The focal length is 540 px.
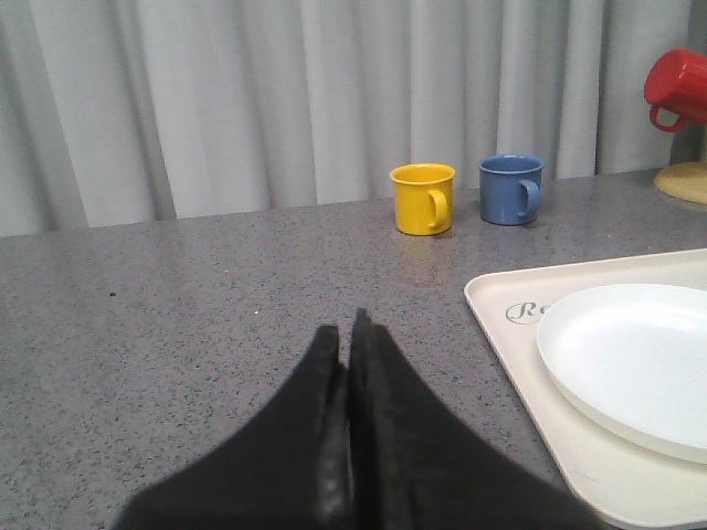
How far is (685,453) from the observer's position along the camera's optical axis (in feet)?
0.979

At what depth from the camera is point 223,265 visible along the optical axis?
1.985 ft

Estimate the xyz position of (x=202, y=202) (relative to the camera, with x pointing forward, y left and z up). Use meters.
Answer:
(0.752, 0.210, 0.052)

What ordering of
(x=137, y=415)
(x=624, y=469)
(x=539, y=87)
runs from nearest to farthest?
(x=624, y=469) → (x=137, y=415) → (x=539, y=87)

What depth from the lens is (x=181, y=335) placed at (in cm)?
47.9

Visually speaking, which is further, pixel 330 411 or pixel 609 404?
pixel 609 404

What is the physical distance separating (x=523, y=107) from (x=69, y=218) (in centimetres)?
64.6

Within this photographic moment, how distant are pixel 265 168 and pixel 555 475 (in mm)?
554

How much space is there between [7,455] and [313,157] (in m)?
0.498

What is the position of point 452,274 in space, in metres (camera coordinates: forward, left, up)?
(0.543, -0.098, -0.034)

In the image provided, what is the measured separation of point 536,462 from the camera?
1.049 ft

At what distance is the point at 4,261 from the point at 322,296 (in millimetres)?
424

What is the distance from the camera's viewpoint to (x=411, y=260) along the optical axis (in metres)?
0.583

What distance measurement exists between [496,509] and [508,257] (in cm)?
53.2

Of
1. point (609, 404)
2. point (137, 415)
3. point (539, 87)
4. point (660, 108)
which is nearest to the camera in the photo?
point (609, 404)

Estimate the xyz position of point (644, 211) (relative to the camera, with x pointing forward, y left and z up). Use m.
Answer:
(0.653, -0.347, 0.035)

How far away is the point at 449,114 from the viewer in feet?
2.458

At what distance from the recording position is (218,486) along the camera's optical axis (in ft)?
0.199

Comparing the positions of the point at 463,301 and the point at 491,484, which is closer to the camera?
the point at 491,484

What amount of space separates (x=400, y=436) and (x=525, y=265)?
50.6 cm

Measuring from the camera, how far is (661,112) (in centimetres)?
69.4

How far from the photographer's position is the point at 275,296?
0.531m
